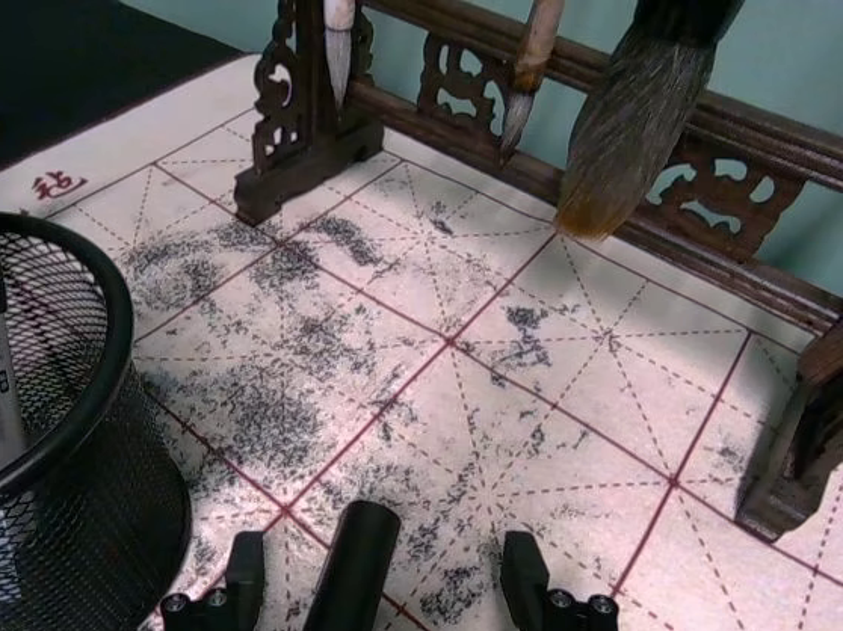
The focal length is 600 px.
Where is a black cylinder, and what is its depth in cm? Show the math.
Position in the image: (340, 618)
Edges: (323, 568), (383, 588)
Span in the image = sqrt((383 - 323)**2 + (588 - 568)**2) = 63 px
True span ~ 1.9 cm
Depth = focal length * true span / span in the image = 600 * 1.9 / 63 = 18.1 cm
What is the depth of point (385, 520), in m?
0.18
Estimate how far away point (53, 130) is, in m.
0.34
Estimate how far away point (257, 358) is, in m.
0.24
